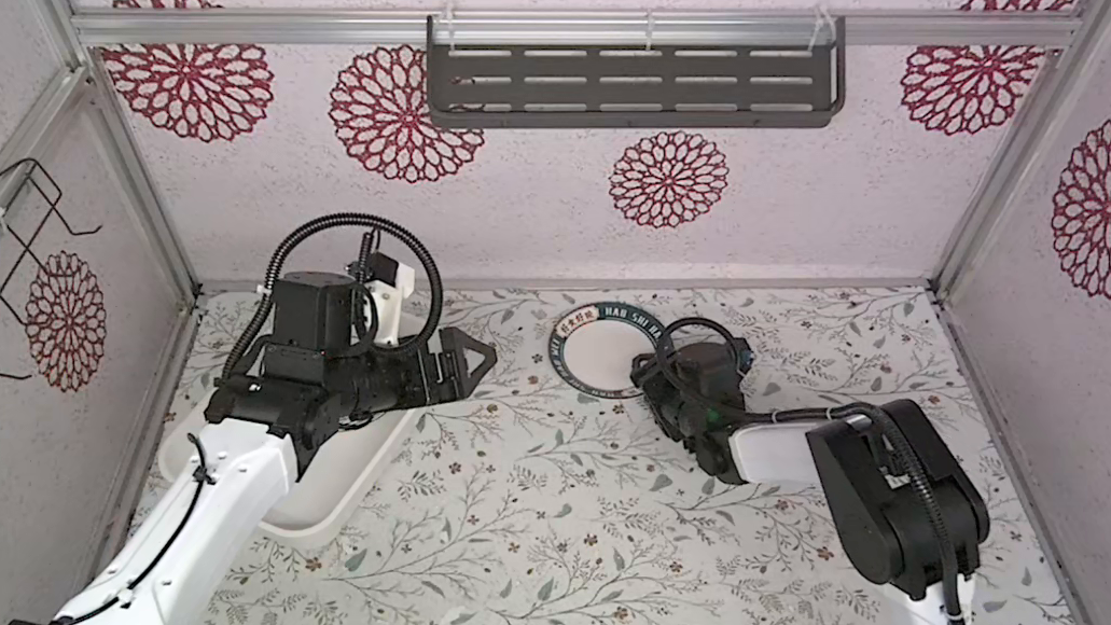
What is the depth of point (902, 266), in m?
1.274
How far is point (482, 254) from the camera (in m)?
1.255
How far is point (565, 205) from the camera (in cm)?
118.5
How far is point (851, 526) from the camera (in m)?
0.621
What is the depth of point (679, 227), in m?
1.230
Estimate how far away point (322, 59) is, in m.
1.003
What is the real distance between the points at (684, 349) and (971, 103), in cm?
55.0
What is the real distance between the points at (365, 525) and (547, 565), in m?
0.231
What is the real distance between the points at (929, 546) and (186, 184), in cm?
103.5
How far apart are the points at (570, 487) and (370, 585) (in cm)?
27.1
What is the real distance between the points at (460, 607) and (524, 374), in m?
0.354
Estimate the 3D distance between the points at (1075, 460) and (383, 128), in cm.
98.8
